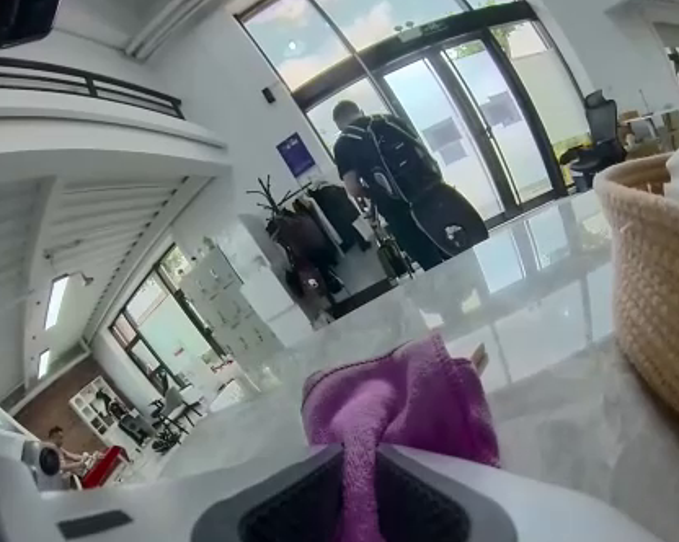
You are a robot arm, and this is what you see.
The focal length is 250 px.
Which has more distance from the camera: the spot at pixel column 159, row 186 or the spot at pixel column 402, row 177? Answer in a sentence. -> Seen from the camera, of the spot at pixel column 402, row 177 and the spot at pixel column 159, row 186 the further one is the spot at pixel column 159, row 186.
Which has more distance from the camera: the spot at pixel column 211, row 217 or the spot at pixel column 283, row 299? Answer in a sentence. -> Seen from the camera, of the spot at pixel column 283, row 299 and the spot at pixel column 211, row 217 the further one is the spot at pixel column 211, row 217.
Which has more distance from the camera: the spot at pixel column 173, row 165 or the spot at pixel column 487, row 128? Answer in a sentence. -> Seen from the camera, of the spot at pixel column 487, row 128 and the spot at pixel column 173, row 165 the further one is the spot at pixel column 487, row 128.
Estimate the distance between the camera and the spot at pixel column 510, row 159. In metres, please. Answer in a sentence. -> The range from the camera to the spot at pixel column 510, row 159 is 2.78 m.
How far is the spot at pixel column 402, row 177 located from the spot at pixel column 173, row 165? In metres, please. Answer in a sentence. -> Going straight from the spot at pixel column 402, row 177 to the spot at pixel column 173, row 165 covers 2.32 m.
